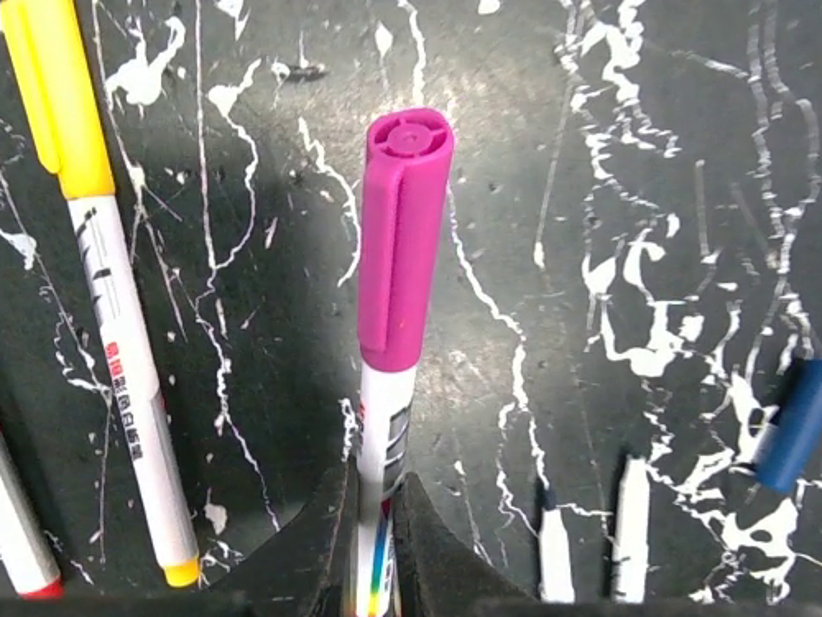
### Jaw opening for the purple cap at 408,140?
1.1 cm.

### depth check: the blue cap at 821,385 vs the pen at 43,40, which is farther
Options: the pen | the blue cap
the blue cap

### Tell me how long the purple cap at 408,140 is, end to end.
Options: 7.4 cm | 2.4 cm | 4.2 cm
4.2 cm

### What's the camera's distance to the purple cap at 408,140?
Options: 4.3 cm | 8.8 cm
8.8 cm

